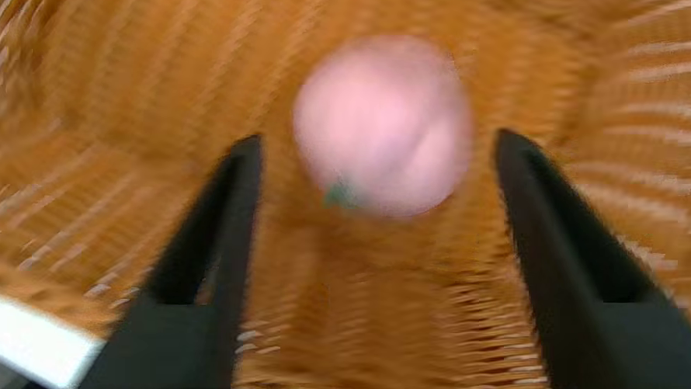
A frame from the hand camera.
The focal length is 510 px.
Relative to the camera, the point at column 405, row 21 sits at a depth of 26 cm.
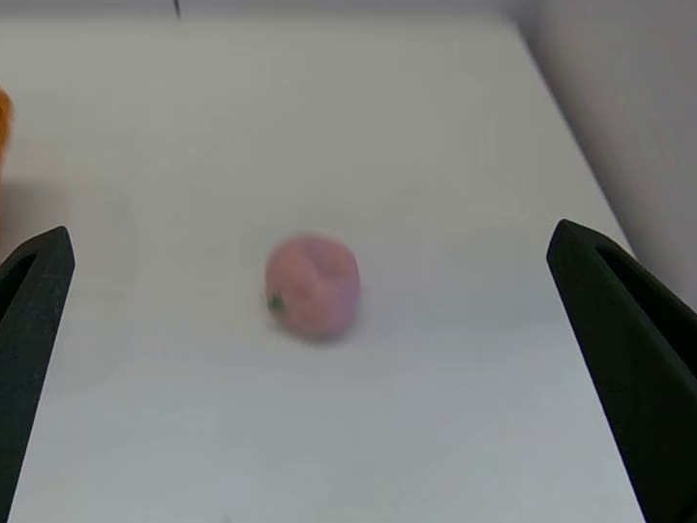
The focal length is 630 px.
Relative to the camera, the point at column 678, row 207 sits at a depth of 52 cm.
